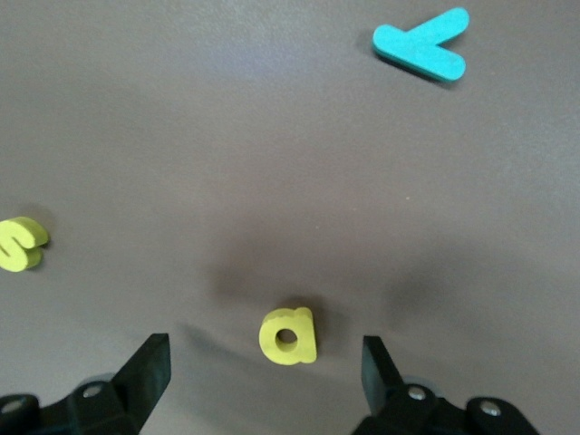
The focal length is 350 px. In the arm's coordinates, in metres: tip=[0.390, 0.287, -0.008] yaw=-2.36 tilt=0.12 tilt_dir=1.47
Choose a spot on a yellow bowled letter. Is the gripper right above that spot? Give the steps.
Yellow bowled letter: pixel (289, 335)
Going straight down, the gripper lands at: (269, 346)
Offset right in the image ~ 0.010 m
Offset up in the image ~ 0.006 m
Image right, in the arm's axes = (cos(yaw), sin(yaw)) = (cos(-2.36), sin(-2.36)) = (-0.710, -0.704)
Image up, in the arm's axes = (-sin(yaw), cos(yaw)) = (0.704, -0.710)
Move = offset right * image right + offset up * image up = 0.010 * (-0.710, -0.704) + 0.006 * (0.704, -0.710) = (-0.003, -0.011) m
Goal = tip + move = (0.390, 0.287) + (-0.003, -0.011) = (0.387, 0.276) m
Length of the move = sqrt((-0.003)**2 + (-0.011)**2) = 0.011 m
Lined up (within 0.02 m)? 0.011 < 0.02, so yes
